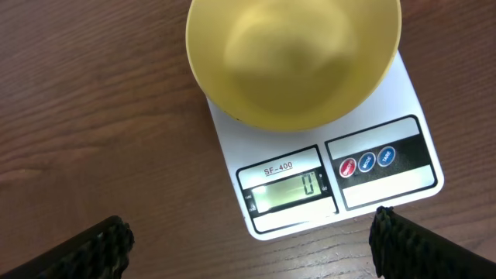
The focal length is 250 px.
[request] how far do I still have to push forward to be even with the bowl at (294, 62)
Round it.
[reply] 12 cm
[request] whats the distance gripper tips -> the central scale at (372, 186)
Round it.
[reply] 13 cm
[request] Does the direction the gripper faces take it within 3 cm of the bowl at (294, 62)?
[reply] No
